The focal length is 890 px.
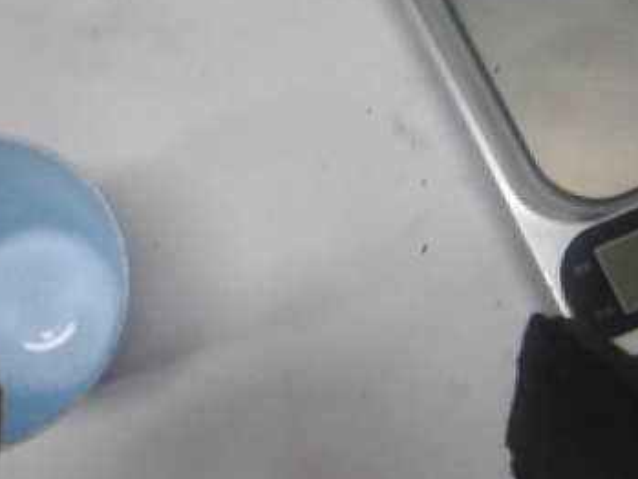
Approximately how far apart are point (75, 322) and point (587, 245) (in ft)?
0.53

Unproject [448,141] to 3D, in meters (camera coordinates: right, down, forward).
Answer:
(0.044, -0.033, 0.303)

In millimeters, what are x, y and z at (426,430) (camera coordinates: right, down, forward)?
(33, 59, 286)

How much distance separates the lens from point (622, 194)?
0.27 m

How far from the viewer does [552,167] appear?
10.46 inches

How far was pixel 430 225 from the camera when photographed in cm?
29.7

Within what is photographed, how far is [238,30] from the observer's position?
305 millimetres

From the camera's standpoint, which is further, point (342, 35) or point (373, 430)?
point (342, 35)

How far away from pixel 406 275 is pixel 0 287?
0.13 meters

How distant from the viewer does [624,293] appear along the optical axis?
0.28 meters

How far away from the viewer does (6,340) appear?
0.28 metres

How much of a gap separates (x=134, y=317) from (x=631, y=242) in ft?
0.51

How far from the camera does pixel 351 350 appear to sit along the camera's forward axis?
28.9 cm

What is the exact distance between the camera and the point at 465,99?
0.930ft

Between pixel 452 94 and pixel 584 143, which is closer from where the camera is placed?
pixel 584 143

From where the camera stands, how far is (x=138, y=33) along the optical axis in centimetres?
30.2

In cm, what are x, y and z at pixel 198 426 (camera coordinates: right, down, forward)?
(-3.7, 5.8, 28.1)

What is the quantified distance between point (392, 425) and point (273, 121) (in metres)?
0.10

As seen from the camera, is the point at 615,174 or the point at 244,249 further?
the point at 244,249

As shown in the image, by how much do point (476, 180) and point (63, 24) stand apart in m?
0.15

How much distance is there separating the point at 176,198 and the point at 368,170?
0.06 m
